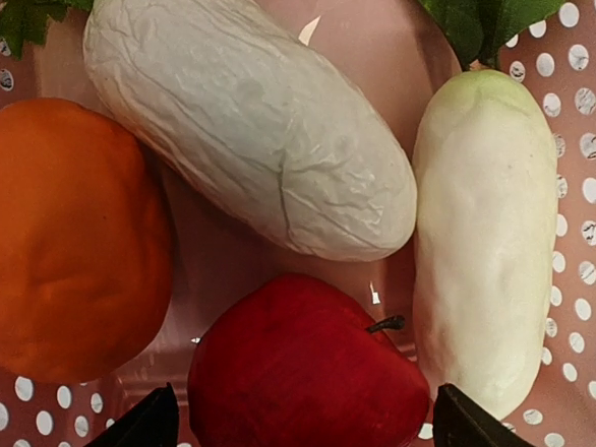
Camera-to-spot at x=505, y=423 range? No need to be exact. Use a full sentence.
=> From the viewpoint of this photo, the spot at x=505, y=423 is 11 cm away.
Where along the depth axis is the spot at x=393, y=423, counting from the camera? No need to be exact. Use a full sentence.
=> From where the picture was taken, the spot at x=393, y=423 is about 7 cm away.
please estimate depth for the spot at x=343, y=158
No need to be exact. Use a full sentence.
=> The distance between the camera and the spot at x=343, y=158 comes out to 8 cm.
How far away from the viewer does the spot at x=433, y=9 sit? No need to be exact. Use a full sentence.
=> The estimated depth of the spot at x=433, y=9 from the camera is 10 cm.
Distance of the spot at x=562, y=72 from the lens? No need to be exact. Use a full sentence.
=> The picture puts the spot at x=562, y=72 at a depth of 8 cm.
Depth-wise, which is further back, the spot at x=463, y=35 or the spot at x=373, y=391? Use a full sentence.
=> Seen from the camera, of the spot at x=463, y=35 and the spot at x=373, y=391 the further one is the spot at x=463, y=35.
